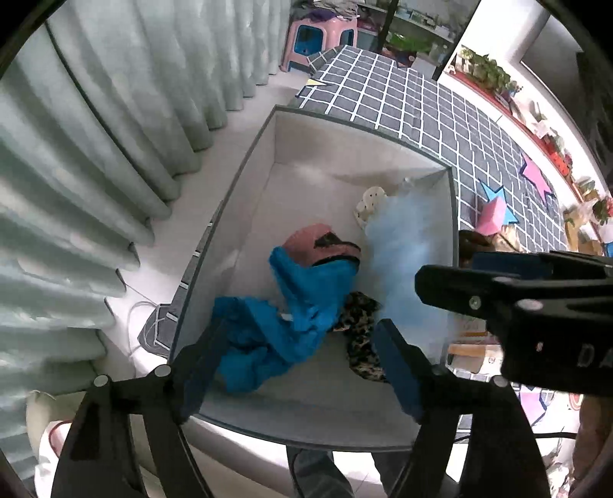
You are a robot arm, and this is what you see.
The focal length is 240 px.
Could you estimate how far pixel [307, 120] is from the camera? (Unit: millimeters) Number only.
213
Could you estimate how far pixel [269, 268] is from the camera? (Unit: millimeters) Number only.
255
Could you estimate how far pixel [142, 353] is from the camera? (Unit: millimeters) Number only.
695
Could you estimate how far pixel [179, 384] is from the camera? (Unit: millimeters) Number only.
65
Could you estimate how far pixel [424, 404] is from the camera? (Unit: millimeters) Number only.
58
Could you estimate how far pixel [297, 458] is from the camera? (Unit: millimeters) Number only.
453
